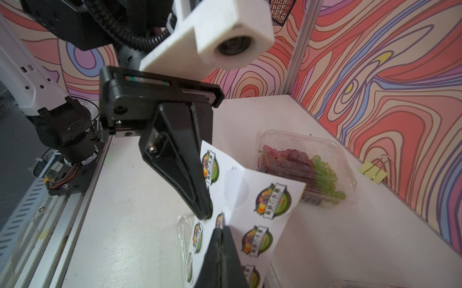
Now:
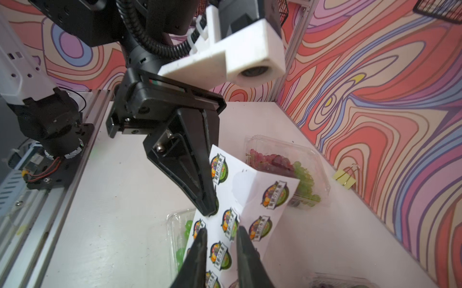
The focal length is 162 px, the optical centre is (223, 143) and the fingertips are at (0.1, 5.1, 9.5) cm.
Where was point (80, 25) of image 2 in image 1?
[71, 30]
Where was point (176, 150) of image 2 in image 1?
[169, 150]
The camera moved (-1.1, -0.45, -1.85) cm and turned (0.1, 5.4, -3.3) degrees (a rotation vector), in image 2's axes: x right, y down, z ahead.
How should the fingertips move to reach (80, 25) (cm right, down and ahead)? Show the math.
In image 1: (71, 30)
Lens distortion: small
With the camera's turn undone = (71, 30) rotated by (-0.1, -5.4, 3.3) degrees = (47, 9)
Disparity in x = 47 - 80 = -33 px
Pixels from centre = 47 - 223 = -176 px
Depth = (focal length * move right - pixels from centre * move ahead) / disparity = (162 * (-1.1) - (-176) * (-1.85)) / (-33) = (-178.2 - 325.6) / (-33) = -503.8 / (-33) = 15.3 cm
Right of the camera: about -13.5 cm
Down from the camera: about -10.5 cm
From the fingertips = (right, down, depth) - fingertips = (-13.5, -10.5, 15.3) - (0.1, 5.1, 9.5) = (-13.6, -15.6, 5.8) cm
Between the fingers? no
